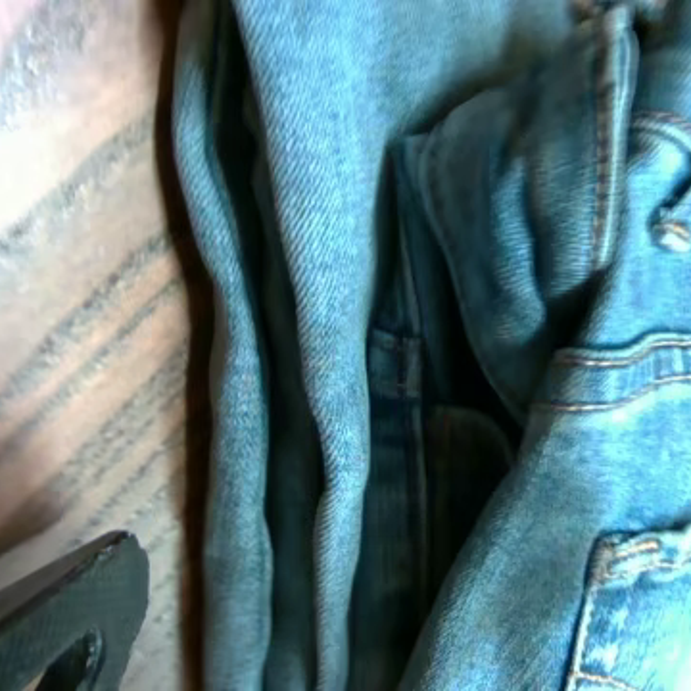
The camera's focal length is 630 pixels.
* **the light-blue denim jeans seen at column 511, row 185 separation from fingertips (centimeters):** 6.3
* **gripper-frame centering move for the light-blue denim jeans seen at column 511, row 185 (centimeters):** 1.4 right, then 5.1 up
